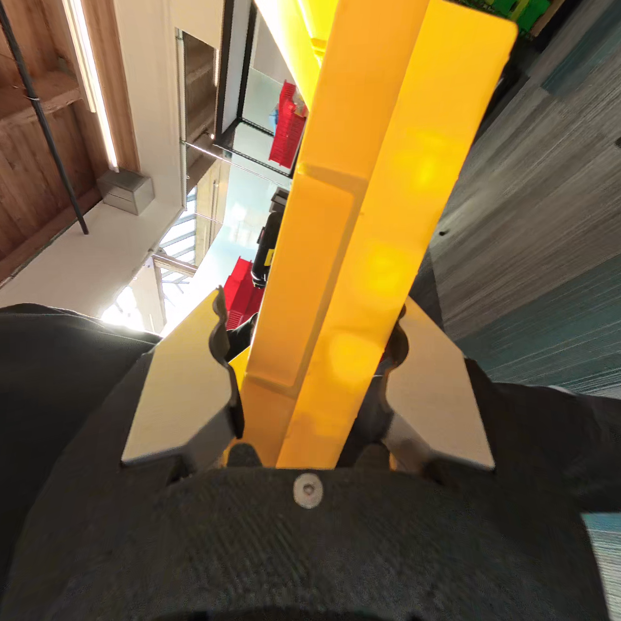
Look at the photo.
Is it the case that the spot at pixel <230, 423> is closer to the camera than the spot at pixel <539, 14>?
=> Yes.
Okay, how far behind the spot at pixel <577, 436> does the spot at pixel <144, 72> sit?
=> About 217.1 centimetres further away.
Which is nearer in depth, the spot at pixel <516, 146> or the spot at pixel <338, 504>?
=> The spot at pixel <338, 504>, it seems.
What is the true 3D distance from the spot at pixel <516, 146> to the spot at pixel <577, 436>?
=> My estimate is 183.3 centimetres.
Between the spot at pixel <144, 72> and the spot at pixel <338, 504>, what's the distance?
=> Looks like 363.3 centimetres.
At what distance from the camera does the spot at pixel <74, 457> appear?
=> Roughly 5.9 centimetres from the viewpoint.
